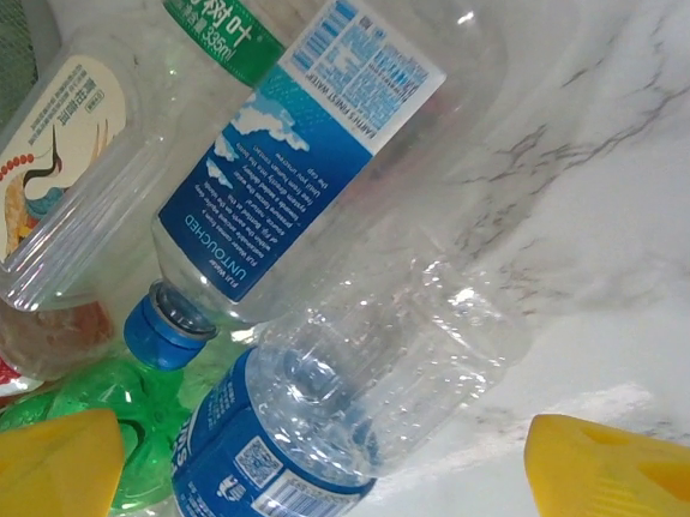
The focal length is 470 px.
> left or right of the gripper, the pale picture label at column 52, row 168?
Easy: left.
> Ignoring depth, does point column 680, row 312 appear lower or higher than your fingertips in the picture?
In the picture, point column 680, row 312 appears higher than the fingertips.
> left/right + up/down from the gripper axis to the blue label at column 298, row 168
You'd move 0.8cm to the left and 3.8cm up.
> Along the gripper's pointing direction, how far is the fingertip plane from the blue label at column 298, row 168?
About 6.3cm.
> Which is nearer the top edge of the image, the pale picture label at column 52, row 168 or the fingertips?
The pale picture label at column 52, row 168 is nearer the top of the image than the fingertips.
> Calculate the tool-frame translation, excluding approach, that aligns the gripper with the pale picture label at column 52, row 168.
Go 9.0cm to the left and 3.3cm up.
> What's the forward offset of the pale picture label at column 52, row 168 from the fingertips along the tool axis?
Approx. 8.2cm.
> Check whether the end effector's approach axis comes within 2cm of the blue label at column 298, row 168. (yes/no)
no
